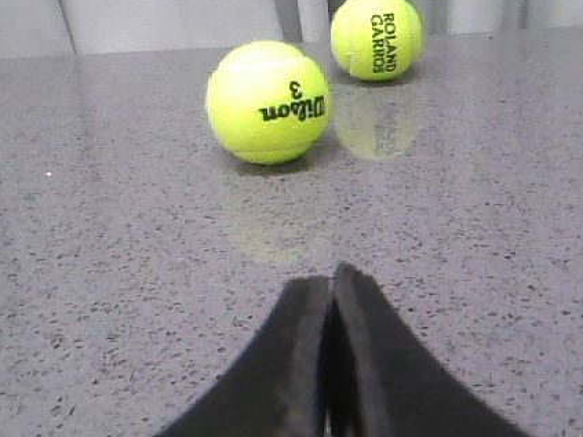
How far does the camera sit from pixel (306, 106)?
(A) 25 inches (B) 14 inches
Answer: (B) 14 inches
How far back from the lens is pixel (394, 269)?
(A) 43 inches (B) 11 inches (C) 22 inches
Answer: (B) 11 inches
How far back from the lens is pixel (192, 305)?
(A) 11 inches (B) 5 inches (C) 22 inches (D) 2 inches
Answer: (A) 11 inches
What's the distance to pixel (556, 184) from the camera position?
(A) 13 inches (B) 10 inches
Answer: (A) 13 inches
